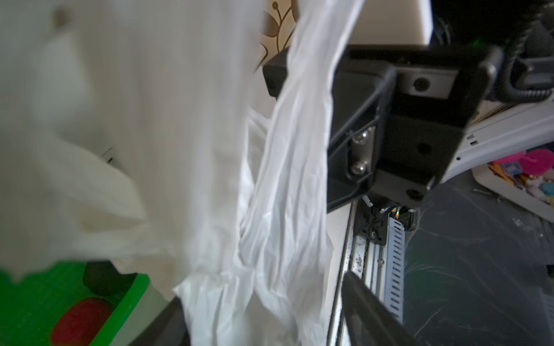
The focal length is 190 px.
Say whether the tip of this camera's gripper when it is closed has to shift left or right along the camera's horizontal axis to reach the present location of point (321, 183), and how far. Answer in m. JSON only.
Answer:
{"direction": "right", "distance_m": 0.018}

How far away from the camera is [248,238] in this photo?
0.08 metres

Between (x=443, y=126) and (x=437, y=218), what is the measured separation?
0.53 metres

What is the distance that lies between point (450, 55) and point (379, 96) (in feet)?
0.09

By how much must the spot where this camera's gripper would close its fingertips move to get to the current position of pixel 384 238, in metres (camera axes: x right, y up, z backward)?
(0.230, -0.078, -0.317)

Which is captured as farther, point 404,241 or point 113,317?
point 404,241

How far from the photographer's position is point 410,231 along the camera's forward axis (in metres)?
0.44

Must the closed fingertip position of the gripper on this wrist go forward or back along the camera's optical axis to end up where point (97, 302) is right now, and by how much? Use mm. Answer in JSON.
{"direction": "forward", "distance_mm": 153}

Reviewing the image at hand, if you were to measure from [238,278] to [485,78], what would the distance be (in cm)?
11.2

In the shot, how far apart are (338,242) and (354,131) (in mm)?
366

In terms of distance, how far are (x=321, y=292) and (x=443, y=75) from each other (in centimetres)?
9.5

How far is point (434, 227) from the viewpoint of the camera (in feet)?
1.50

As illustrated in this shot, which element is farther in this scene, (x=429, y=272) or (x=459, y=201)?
(x=459, y=201)

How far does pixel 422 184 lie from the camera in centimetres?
9.2

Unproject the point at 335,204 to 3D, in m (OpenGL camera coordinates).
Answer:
(0.032, -0.016, -0.105)

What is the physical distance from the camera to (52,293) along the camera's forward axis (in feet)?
0.89

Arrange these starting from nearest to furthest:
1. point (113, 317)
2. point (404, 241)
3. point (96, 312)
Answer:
point (113, 317)
point (96, 312)
point (404, 241)

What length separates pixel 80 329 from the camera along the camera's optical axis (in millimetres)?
225

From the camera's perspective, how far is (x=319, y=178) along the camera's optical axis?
0.07m

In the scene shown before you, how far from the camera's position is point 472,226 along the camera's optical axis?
482mm

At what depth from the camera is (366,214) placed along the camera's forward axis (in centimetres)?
42.5

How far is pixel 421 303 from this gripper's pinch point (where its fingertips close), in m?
0.44

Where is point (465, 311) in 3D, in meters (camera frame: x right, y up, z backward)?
(0.376, -0.258, -0.384)

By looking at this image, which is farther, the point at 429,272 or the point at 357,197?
the point at 429,272

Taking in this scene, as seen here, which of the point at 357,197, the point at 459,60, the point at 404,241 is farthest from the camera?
the point at 404,241

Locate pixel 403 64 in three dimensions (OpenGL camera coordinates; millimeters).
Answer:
(53, 42, -80)
